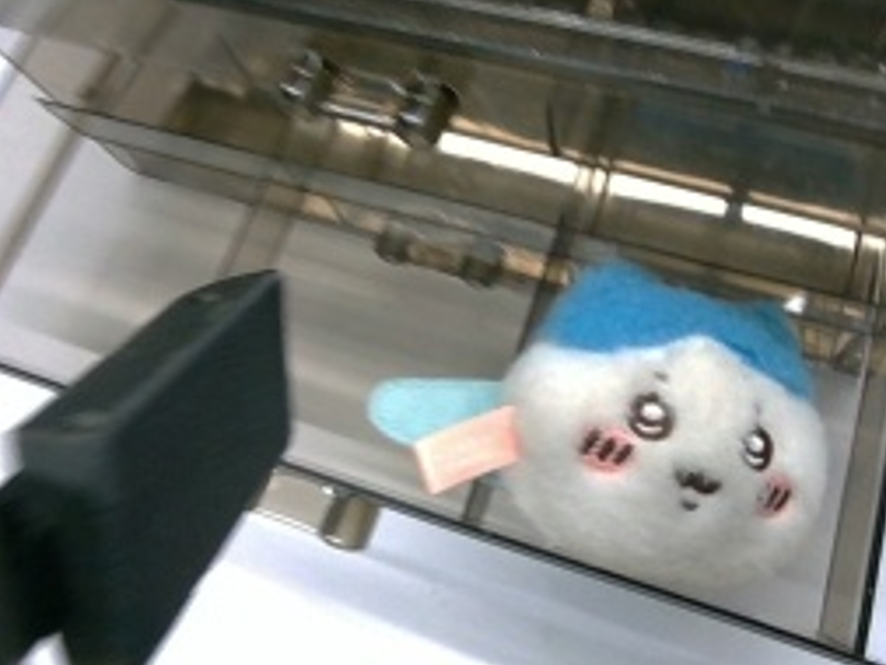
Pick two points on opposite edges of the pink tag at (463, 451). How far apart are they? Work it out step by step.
True size ≈ 1.8 cm
Edge pixels: (422, 469), (513, 431)
Size in pixels = √((513 - 422)² + (469 - 431)²) = 99 px
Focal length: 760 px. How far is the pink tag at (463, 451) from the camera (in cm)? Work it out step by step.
Distance = focal length · true size / size in pixels = 760 · 1.8 / 99 = 13.8 cm
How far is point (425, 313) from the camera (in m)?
0.220
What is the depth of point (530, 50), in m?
0.127
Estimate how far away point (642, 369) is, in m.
0.131
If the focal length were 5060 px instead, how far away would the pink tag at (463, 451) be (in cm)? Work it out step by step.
Distance = focal length · true size / size in pixels = 5060 · 1.8 / 99 = 92.0 cm
